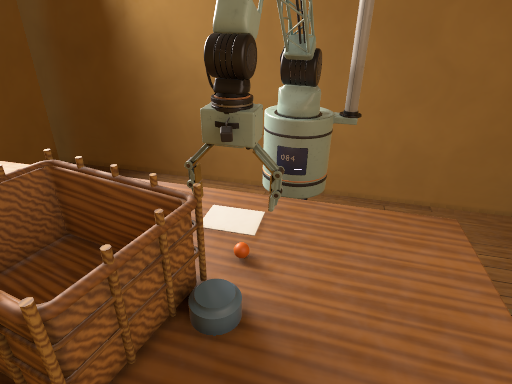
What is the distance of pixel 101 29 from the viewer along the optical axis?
276.2 cm

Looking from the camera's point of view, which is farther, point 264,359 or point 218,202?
point 218,202

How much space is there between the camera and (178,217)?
24.65 inches

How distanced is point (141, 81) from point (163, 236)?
2.638 meters

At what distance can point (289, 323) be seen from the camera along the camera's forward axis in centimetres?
68.6

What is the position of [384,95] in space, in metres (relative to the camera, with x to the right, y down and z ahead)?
(0.955, -0.717, 2.463)

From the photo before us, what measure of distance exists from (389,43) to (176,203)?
7.276ft

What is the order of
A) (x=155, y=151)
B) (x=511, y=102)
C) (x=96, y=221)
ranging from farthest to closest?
(x=155, y=151), (x=511, y=102), (x=96, y=221)

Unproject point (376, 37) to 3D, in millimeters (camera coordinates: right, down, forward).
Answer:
(841, -1078, 2313)

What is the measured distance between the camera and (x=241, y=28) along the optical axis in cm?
62.5

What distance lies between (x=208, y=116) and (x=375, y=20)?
2092 millimetres

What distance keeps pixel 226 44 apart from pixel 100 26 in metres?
2.697

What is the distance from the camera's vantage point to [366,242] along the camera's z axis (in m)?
0.946

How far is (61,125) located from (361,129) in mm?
2849

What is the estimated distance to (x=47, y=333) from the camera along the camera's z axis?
1.441 feet

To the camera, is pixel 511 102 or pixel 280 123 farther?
pixel 511 102

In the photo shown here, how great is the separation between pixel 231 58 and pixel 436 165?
2.451 meters

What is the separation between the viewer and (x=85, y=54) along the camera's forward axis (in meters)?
2.895

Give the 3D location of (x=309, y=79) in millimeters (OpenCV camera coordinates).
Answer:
(200, -420, 1236)

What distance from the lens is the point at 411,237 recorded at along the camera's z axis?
97.2cm

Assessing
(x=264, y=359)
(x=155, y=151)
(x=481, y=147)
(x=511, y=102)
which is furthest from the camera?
(x=155, y=151)

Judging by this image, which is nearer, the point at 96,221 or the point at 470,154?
the point at 96,221

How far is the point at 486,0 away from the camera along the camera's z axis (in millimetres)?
2082
